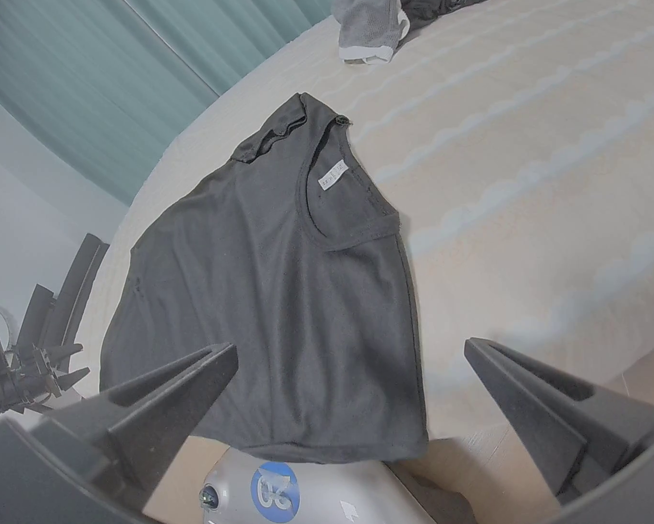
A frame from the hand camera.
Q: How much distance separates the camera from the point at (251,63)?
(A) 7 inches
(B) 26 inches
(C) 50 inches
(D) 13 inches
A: (C)
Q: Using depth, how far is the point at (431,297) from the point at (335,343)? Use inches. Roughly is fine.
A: 3 inches
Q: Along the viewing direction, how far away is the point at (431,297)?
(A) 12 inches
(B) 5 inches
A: (B)
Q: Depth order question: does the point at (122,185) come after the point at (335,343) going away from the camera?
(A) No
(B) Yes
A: (B)
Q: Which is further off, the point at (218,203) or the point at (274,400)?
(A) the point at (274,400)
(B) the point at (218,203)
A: (B)
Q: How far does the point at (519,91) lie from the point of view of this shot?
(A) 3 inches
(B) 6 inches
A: (B)
